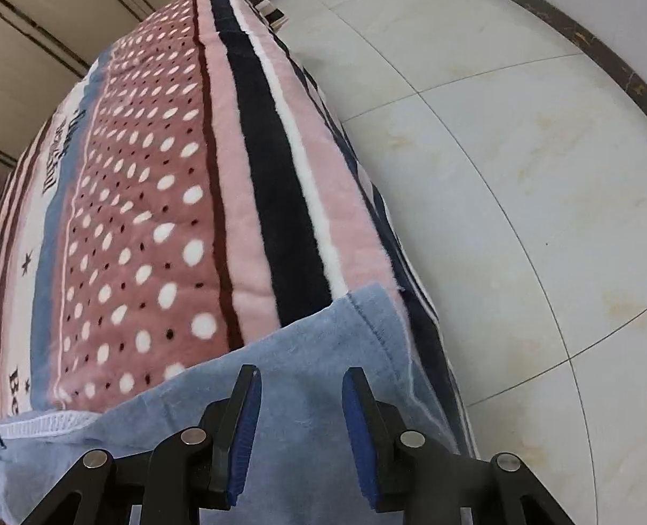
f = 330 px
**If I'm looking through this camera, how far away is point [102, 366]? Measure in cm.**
23.1

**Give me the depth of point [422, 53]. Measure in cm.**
93.1

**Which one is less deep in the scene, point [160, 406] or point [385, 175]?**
point [160, 406]

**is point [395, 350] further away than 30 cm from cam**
nope

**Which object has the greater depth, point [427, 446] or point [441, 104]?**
point [441, 104]

